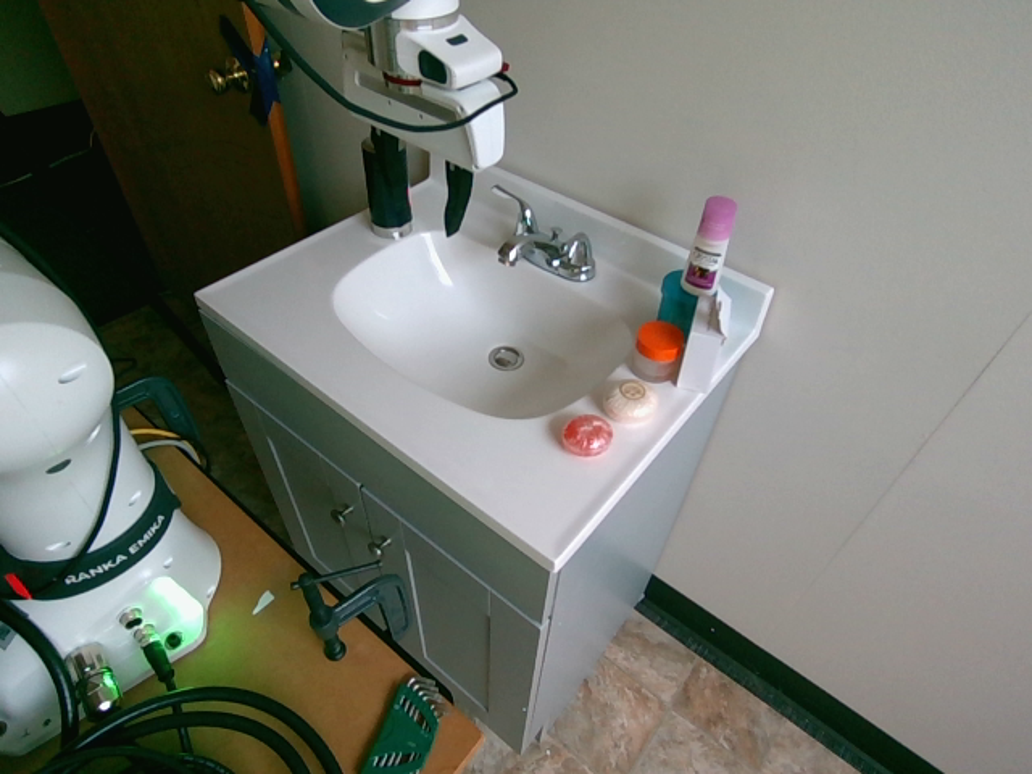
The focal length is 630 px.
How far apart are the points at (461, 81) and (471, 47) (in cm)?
3.4
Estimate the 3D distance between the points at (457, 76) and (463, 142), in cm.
6.4
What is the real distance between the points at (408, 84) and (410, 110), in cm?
3.1
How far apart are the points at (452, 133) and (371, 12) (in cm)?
13.3
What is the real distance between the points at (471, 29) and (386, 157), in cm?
17.3
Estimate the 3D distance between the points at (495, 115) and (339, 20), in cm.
15.5
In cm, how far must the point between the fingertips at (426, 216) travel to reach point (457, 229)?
4.8
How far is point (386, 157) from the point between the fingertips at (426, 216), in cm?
7.5
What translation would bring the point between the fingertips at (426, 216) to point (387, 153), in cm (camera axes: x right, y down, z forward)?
-3.7, -5.8, -3.4
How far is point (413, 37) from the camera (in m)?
0.535
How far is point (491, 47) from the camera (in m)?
0.554
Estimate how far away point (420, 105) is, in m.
0.600
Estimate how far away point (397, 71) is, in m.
0.577
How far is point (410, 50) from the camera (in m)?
0.543
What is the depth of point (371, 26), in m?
0.547
